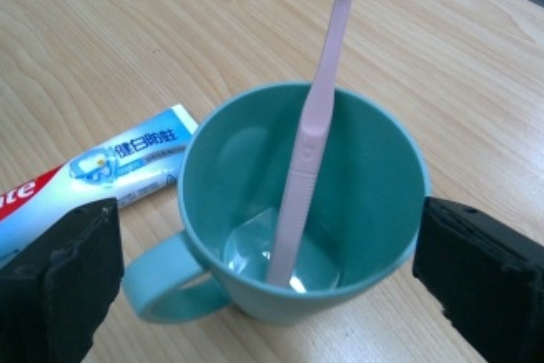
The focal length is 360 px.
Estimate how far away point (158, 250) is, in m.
0.125
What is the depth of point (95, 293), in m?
0.079
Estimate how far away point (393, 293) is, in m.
0.204
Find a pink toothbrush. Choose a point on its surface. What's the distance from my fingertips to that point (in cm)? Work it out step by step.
Where the fingertips would meet: pixel (265, 215), depth ≈ 11.2 cm
Pink toothbrush: pixel (310, 152), depth ≈ 14.6 cm
Forward = object depth − fingertip depth = 14.6 − 11.2 = 3.4 cm
Right of the fingertips ≈ 2.1 cm
Down from the fingertips ≈ -2.3 cm
Total distance = √(forward² + right² + down²) = √(3.4² + 2.1² + (-2.3)²) = 4.6 cm
